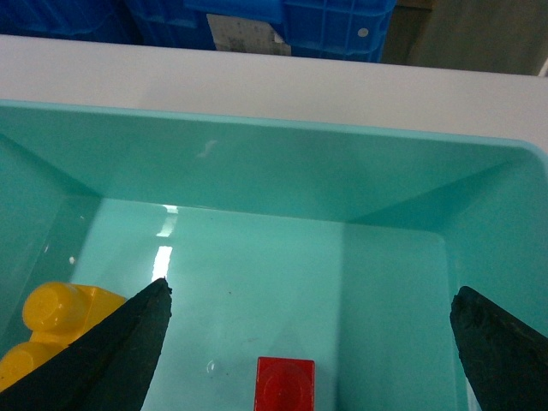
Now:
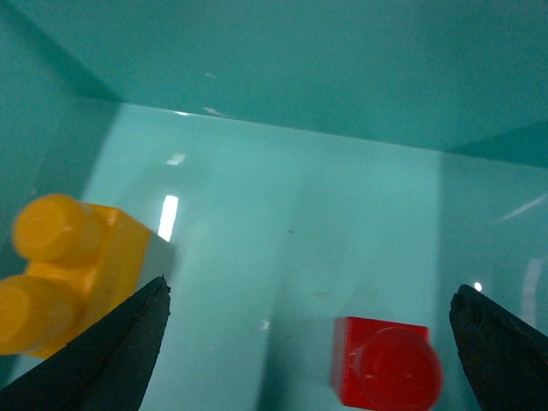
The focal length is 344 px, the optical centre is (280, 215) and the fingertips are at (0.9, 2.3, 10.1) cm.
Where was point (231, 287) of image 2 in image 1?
[185, 339]
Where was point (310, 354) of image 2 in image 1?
[244, 388]
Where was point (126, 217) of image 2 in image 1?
[103, 292]
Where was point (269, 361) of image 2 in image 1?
[214, 396]
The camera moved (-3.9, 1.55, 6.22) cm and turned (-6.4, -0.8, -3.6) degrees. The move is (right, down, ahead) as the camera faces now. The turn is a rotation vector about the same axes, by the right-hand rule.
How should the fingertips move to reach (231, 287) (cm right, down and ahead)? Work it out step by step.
Match in image 1: (185, 339)
Lens distortion: small
Without the rotation = (185, 339) rotated by (6.4, 0.8, 3.6) degrees = (187, 291)
Parallax in x = 187 - 231 = -44 px
Pixels from centre = 187 - 280 = -93 px
Depth = (focal length * move right - pixels from centre * move ahead) / parallax = (344 * (-3.9) - (-93) * 6.22) / (-44) = (-1341.6 - (-578.46)) / (-44) = -763.14 / (-44) = 17.3 cm
Right of the camera = (x - centre x) * depth / focal length = (231 - 280) * 17.3 / 344 = -2.5 cm
Down from the camera = (y - centre y) * depth / focal length = (287 - 215) * 17.3 / 344 = 3.6 cm
Offset = (right, down, depth) - fingertips = (-2.5, 3.6, 17.3) - (0.9, 2.3, 10.1) = (-3.4, 1.3, 7.2) cm
Between the fingers? no
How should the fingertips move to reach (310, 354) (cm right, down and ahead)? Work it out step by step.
Match in image 1: (244, 388)
Lens distortion: small
Without the rotation = (244, 388) rotated by (6.4, 0.8, 3.6) degrees = (241, 340)
Parallax in x = 241 - 310 = -69 px
Pixels from centre = 241 - 280 = -39 px
Depth = (focal length * move right - pixels from centre * move ahead) / parallax = (344 * (-3.9) - (-39) * 6.22) / (-69) = (-1341.6 - (-242.58)) / (-69) = -1099.02 / (-69) = 15.9 cm
Right of the camera = (x - centre x) * depth / focal length = (310 - 280) * 15.9 / 344 = 1.4 cm
Down from the camera = (y - centre y) * depth / focal length = (354 - 215) * 15.9 / 344 = 6.4 cm
Offset = (right, down, depth) - fingertips = (1.4, 6.4, 15.9) - (0.9, 2.3, 10.1) = (0.5, 4.1, 5.8) cm
Between the fingers? no
